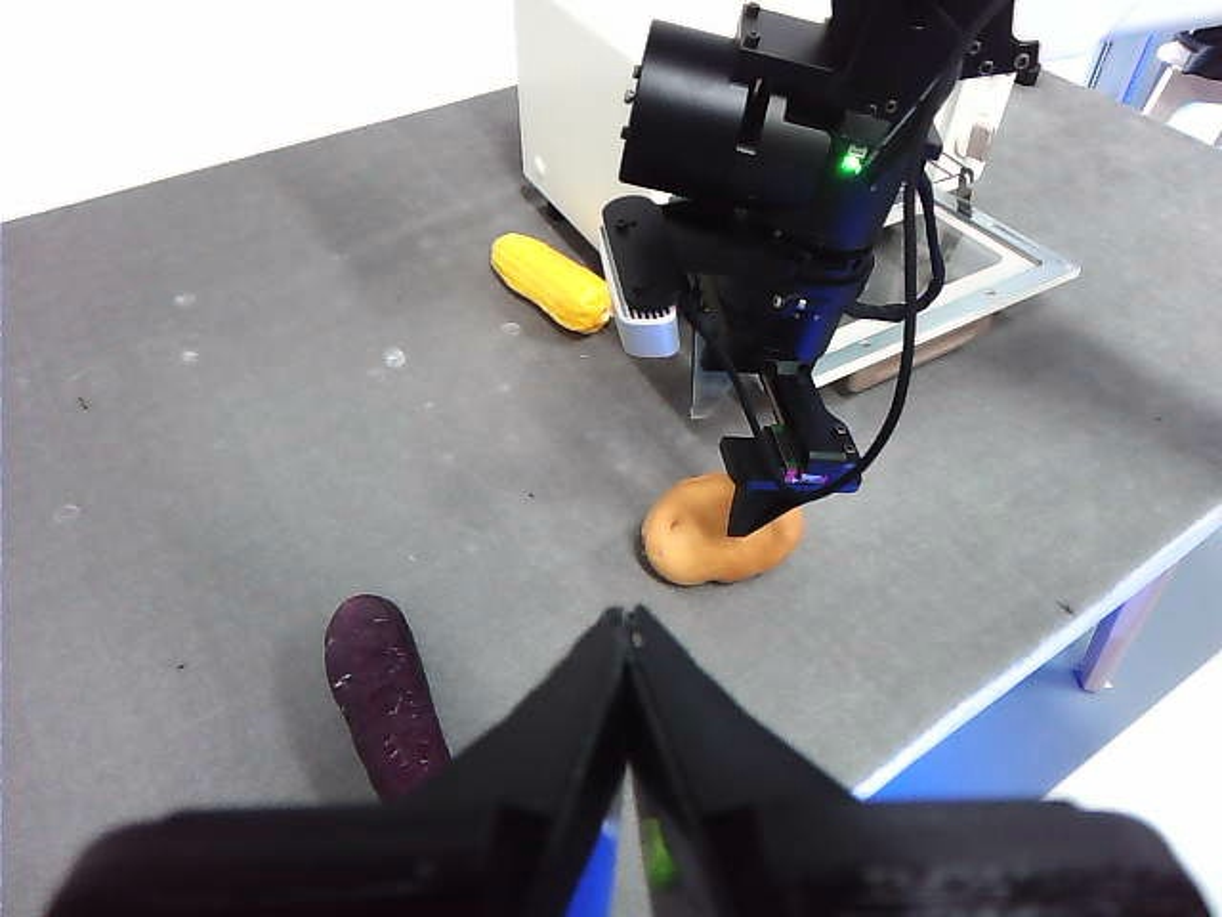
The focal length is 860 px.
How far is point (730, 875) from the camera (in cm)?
6.1
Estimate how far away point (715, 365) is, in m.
0.437
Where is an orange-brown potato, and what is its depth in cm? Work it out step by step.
Position in the image: (690, 549)
Edge pixels: (722, 474), (722, 581)
Span in the image = 581 - 474 = 107 px
True span ≈ 6.3 cm
Depth = focal length * true span / span in the image = 860 * 6.3 / 107 = 50.6 cm
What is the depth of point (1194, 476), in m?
0.580
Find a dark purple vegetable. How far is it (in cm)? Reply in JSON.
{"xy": [375, 673], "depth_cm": 42.6}
